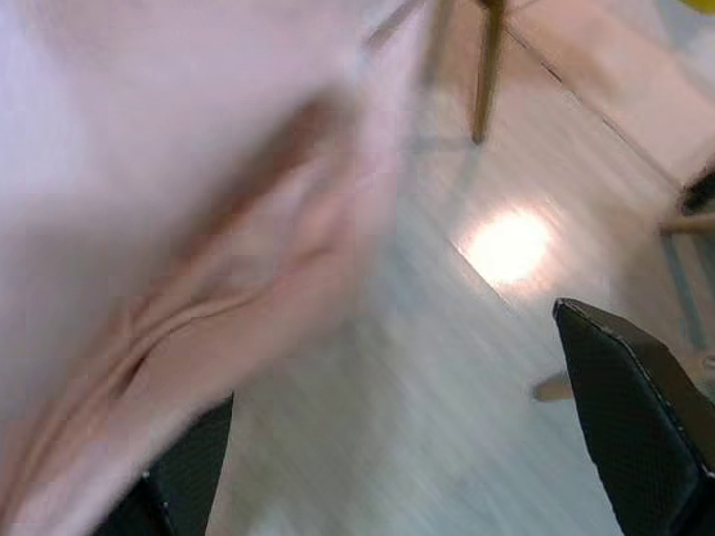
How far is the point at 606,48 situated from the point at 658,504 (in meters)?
1.020

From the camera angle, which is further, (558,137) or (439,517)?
(558,137)

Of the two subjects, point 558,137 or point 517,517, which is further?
point 558,137

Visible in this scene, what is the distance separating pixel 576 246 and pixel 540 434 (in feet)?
0.904

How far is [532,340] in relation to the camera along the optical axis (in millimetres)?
675

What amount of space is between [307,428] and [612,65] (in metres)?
0.801

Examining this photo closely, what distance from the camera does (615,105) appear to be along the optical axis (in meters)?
0.863

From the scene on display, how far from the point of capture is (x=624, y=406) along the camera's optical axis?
8.0 centimetres

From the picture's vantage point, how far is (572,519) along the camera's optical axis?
604mm

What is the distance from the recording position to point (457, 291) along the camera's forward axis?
2.207ft

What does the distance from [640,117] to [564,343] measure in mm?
917

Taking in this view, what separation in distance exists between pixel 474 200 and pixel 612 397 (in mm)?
671

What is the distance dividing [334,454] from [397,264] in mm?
240

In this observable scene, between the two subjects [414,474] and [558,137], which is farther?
[558,137]

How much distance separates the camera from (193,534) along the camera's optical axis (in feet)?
0.245

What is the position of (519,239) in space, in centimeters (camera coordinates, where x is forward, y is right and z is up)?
(72.7, 22.8, 4.1)

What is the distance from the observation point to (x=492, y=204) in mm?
737

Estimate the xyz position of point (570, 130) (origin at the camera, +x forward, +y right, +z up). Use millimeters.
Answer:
(824, 342, 221)

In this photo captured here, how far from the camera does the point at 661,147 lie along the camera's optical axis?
0.854m

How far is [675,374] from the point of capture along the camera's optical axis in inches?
3.05

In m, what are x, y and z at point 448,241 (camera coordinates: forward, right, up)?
(0.697, 0.123, 0.036)
